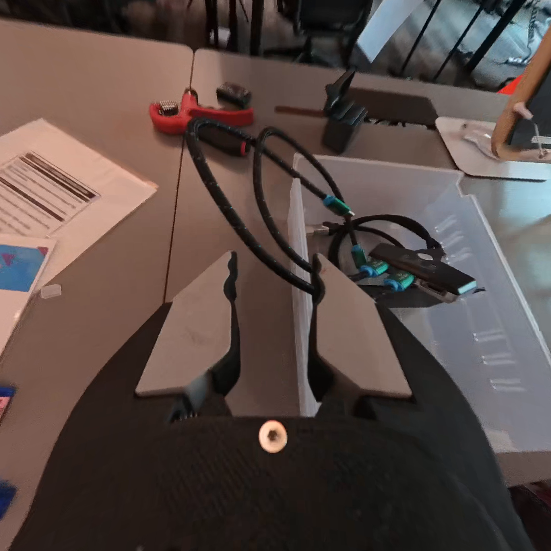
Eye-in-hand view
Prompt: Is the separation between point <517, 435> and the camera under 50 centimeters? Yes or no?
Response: Yes.

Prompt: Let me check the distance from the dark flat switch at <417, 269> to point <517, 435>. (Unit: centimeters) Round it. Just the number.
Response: 17

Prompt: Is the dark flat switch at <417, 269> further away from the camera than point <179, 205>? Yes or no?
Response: No.

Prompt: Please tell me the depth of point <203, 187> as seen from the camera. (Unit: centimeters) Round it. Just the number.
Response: 34

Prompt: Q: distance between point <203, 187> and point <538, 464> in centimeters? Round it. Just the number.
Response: 54

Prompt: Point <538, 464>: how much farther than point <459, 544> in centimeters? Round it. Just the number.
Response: 22

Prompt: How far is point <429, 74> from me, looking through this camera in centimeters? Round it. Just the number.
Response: 216

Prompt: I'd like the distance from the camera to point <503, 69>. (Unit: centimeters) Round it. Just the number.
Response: 241

